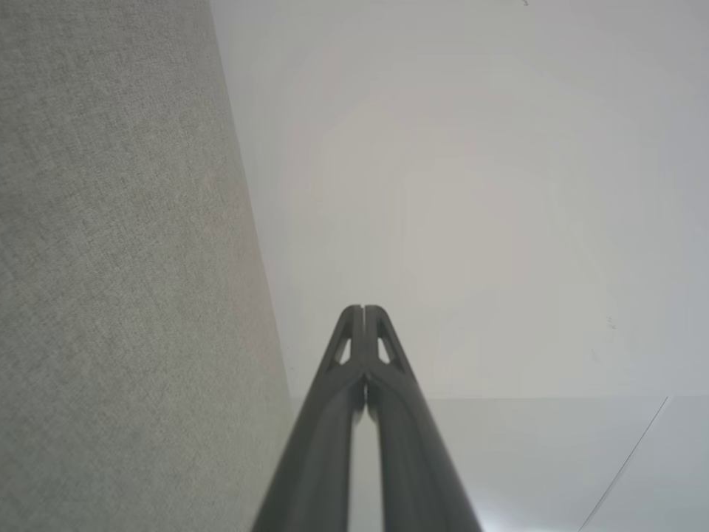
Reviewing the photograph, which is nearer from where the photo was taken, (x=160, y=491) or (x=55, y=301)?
(x=55, y=301)

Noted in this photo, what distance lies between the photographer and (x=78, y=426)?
16.7cm

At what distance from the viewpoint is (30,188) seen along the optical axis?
14.6 cm

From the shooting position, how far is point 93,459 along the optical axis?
17.4 cm

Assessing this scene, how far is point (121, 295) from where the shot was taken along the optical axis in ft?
0.637

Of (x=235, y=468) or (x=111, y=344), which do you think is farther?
(x=235, y=468)

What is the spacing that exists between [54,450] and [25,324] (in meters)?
0.057

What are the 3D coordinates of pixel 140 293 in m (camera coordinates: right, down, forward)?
(-0.122, 0.016, 0.208)

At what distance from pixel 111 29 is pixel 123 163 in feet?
0.242

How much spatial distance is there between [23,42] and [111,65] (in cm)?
5.1

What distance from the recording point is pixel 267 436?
1.367ft

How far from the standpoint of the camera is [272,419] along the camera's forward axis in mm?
442

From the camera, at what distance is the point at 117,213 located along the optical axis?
0.192 meters

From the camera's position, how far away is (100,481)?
0.178 m

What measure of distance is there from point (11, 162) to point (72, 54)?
65mm

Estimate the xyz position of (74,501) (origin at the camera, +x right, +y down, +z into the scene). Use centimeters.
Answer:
(-12.8, 10.7, 16.4)

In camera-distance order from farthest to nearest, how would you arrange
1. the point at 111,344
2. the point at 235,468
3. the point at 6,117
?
the point at 235,468, the point at 111,344, the point at 6,117

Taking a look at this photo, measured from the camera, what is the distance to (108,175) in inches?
7.35

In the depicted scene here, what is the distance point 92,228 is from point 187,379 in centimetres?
12.2

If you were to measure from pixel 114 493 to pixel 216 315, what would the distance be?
0.134 metres

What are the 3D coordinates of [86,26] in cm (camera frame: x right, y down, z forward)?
(-13.3, -11.9, 17.3)

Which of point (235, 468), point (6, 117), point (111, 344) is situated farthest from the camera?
point (235, 468)
